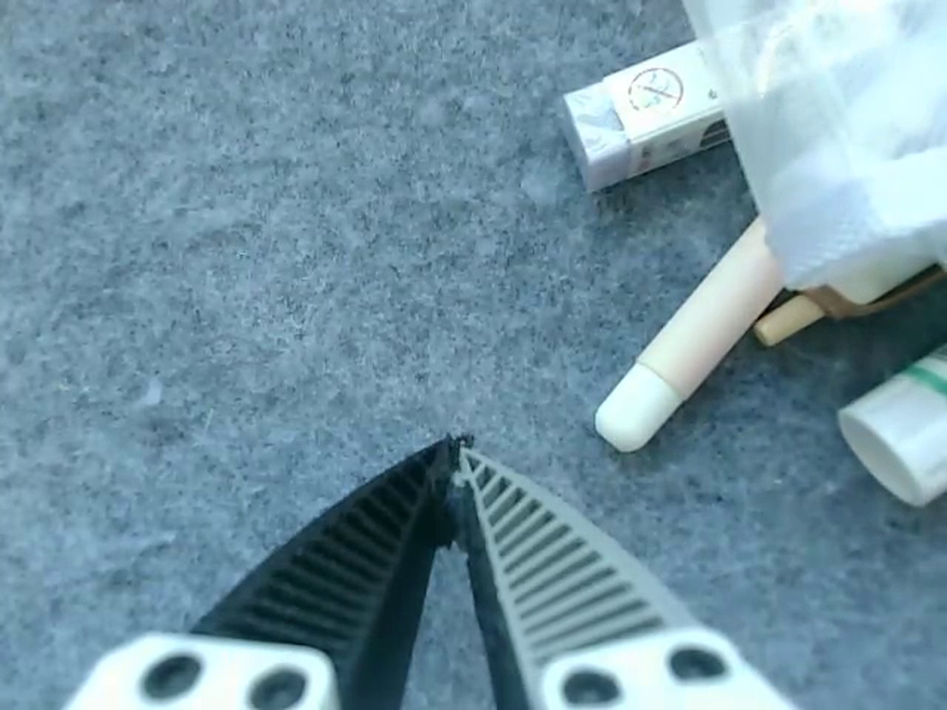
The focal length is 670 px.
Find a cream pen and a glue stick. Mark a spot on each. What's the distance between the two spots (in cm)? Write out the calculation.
Cream pen: pixel (696, 339), depth ≈ 12.9 cm
Glue stick: pixel (903, 437), depth ≈ 11.2 cm
Offset across the image ≈ 3.4 cm
Depth offset = 12.9 - 11.2 = 1.7 cm
Distance = sqrt(offset across the image^2 + depth offset^2) = sqrt(3.4^2 + 1.7^2) = 3.8 cm
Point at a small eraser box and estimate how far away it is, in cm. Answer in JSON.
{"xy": [651, 111], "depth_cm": 12.7}
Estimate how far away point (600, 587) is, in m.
0.089
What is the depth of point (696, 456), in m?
0.133
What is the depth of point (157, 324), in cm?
15.6
